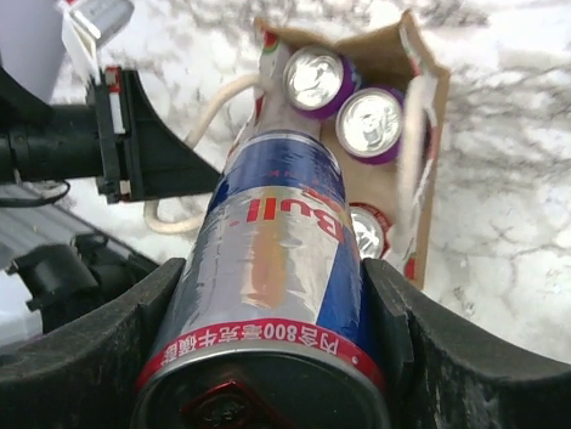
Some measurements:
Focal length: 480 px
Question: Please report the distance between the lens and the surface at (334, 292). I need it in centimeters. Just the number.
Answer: 10.9

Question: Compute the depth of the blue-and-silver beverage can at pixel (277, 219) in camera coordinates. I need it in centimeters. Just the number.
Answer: 13.0

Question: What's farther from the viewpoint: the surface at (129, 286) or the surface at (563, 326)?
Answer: surface at (129, 286)

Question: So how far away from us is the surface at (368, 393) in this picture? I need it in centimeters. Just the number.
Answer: 9.2

